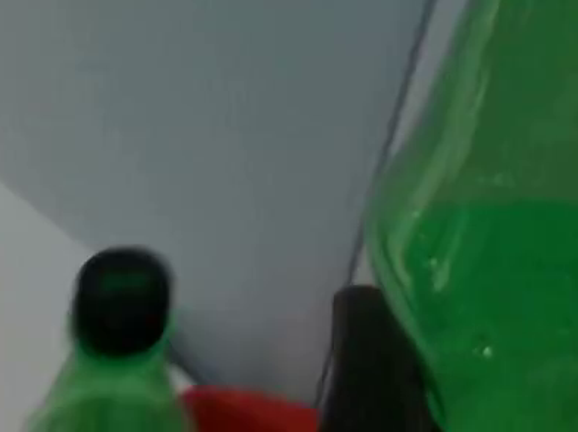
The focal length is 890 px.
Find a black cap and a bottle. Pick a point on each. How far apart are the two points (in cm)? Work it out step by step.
Black cap: at (124, 284), depth ≈ 26.4 cm
Bottle: at (111, 387), depth ≈ 26.8 cm
Offset across the image ≈ 3.1 cm
Depth offset = 26.8 - 26.4 = 0.4 cm
Total distance = √(offset across the image² + depth offset²) = √(3.1² + 0.4²) = 3.1 cm
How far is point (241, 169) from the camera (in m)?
0.493
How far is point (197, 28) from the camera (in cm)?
48.0
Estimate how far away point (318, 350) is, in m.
0.500
